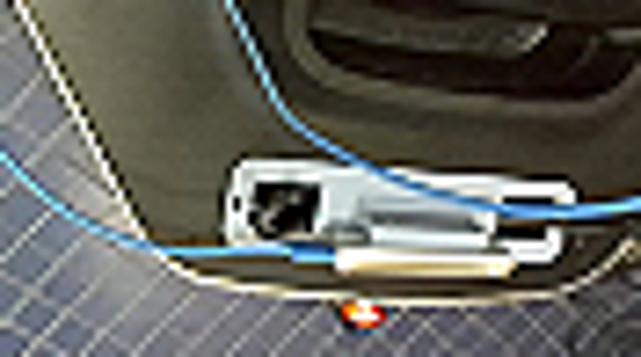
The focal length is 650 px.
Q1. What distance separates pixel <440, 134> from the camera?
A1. approximately 15.0 inches

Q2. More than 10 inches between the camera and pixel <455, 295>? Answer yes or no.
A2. yes

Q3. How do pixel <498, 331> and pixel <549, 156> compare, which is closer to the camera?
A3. pixel <549, 156>

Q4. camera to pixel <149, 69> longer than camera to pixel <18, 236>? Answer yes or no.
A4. no

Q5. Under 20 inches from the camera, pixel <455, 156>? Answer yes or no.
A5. yes

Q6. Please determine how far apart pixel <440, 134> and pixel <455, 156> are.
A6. approximately 0.7 inches

